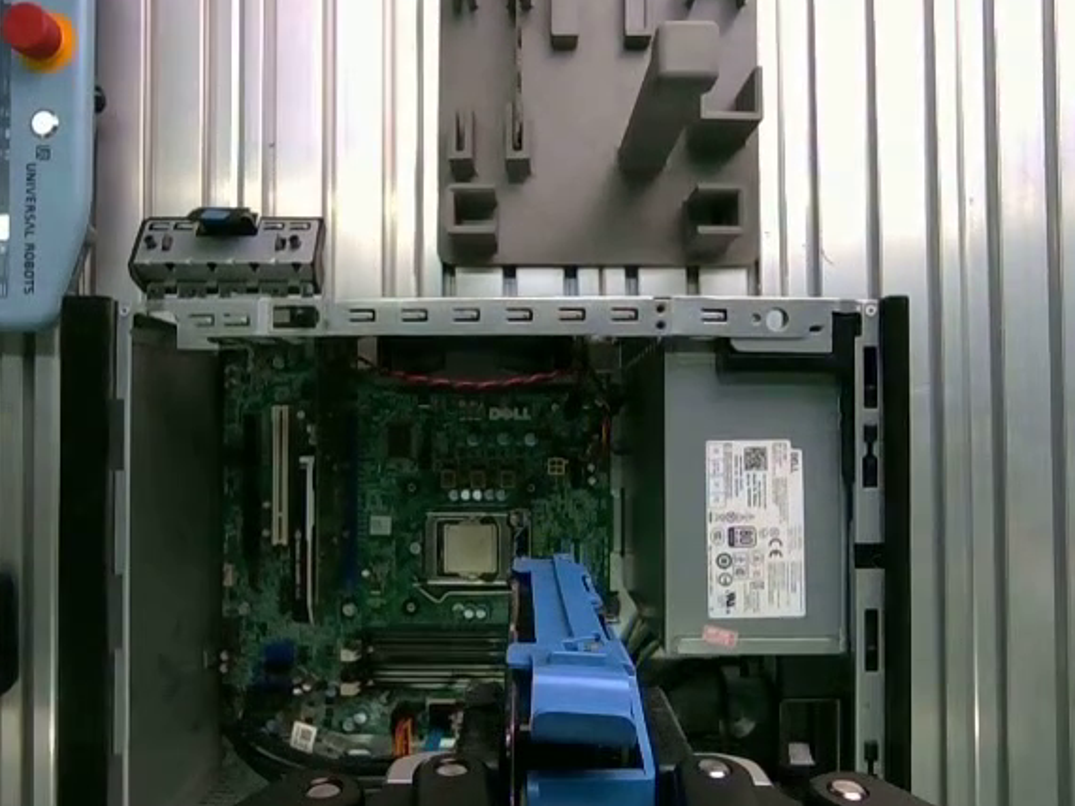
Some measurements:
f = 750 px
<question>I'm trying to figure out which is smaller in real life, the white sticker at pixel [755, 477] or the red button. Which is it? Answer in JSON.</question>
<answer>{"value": "red button"}</answer>
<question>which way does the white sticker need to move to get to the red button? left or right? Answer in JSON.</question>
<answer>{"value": "left"}</answer>
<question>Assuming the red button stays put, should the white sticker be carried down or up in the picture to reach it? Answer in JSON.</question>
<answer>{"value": "up"}</answer>
